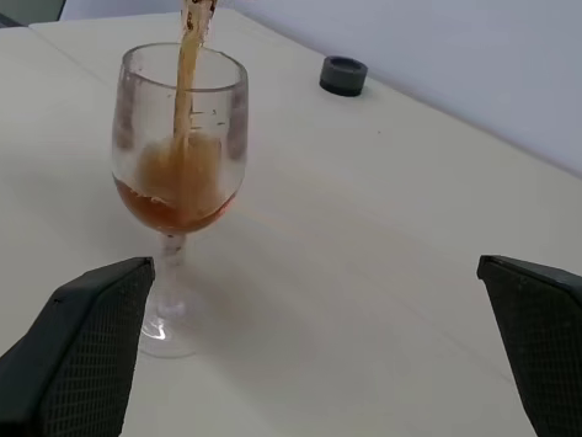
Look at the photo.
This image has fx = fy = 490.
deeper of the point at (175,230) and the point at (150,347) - the point at (150,347)
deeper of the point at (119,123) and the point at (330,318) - the point at (330,318)
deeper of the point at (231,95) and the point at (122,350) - the point at (231,95)
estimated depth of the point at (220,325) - 12.7 in
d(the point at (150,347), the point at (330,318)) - 5.0 in
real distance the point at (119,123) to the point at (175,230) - 2.3 in
